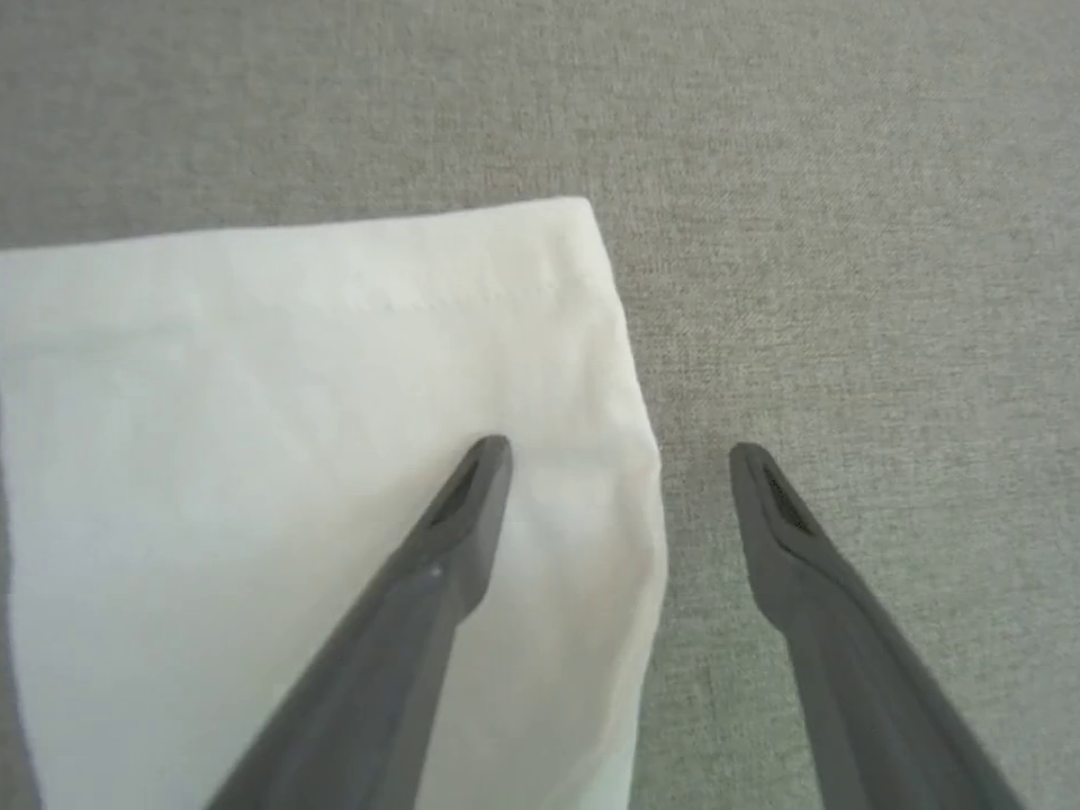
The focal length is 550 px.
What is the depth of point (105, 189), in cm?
9.5
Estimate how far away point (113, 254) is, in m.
0.09
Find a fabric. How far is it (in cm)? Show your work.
Location: (260, 378)
Edge pixels: (11, 556), (659, 498)
Span in pixels = sqrt((659 - 11)^2 + (556 - 498)^2) = 651 px
Actual span ≈ 10.6 cm
Distance = focal length * actual span / span in pixels = 550 * 10.6 / 651 = 9.0 cm
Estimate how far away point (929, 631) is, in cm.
11.2
